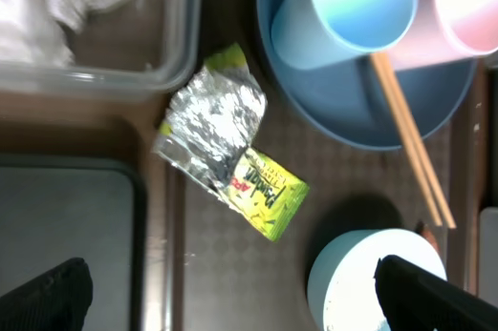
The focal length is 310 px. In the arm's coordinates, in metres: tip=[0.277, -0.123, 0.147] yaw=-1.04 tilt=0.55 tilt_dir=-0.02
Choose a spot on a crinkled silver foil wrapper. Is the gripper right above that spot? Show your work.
Crinkled silver foil wrapper: at (216, 112)
Spot straight below the gripper: (169, 209)
Gap right in the picture ≈ 0.028 m
Gap up in the picture ≈ 0.072 m
Picture right, in the arm's axes = (cos(yaw), sin(yaw)) = (cos(-1.04), sin(-1.04)) = (0.506, -0.862)
Picture up, in the arm's axes = (-sin(yaw), cos(yaw)) = (0.862, 0.506)
Move = gap right × picture right + gap up × picture up = 0.028 × (0.506, -0.862) + 0.072 × (0.862, 0.506) = (0.076, 0.012) m
New position = tip + move = (0.277, -0.123) + (0.076, 0.012) = (0.353, -0.111) m
Length of the move = √(0.076² + 0.012²) = 0.077 m
Lined up (within 0.02 m)? 0.077 ≥ 0.02, so no
